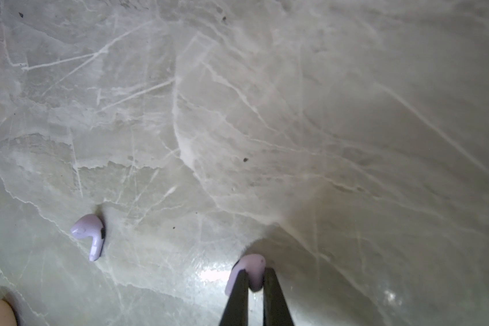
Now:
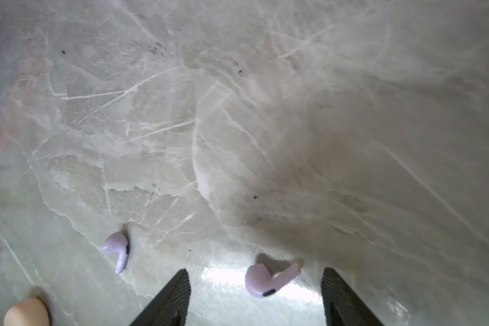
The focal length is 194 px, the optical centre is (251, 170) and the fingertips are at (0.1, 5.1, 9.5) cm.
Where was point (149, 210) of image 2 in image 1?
[126, 187]
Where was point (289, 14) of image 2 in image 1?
out of view
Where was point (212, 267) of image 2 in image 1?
[199, 244]
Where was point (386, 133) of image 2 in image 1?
[389, 73]
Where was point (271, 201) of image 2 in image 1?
[264, 163]
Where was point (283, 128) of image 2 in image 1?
[274, 78]
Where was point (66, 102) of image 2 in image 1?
[26, 72]
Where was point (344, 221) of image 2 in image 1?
[345, 177]
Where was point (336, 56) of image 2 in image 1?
out of view
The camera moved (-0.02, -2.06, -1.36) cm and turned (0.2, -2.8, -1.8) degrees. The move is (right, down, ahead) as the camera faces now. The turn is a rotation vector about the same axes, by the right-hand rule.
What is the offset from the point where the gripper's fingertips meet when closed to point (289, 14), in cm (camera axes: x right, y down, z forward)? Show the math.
In image 1: out of view, so can't triangulate
Estimated depth ≈ 11.1 cm
Right of the camera ≈ 2.1 cm
Down from the camera ≈ -8.3 cm
Offset = (right, down, depth) - fingertips = (2.1, -8.3, 11.1) - (0.1, 5.1, 9.5) = (2.0, -13.4, 1.6) cm
Between the fingers? no
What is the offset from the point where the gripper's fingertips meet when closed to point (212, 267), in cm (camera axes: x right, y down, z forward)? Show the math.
In image 1: (199, 244)
Lens distortion: small, but non-square pixels can throw off triangulation
Estimated depth ≈ 13.4 cm
Right of the camera ≈ -2.7 cm
Down from the camera ≈ 6.3 cm
Offset = (right, down, depth) - fingertips = (-2.7, 6.3, 13.4) - (0.1, 5.1, 9.5) = (-2.8, 1.2, 3.9) cm
Between the fingers? no
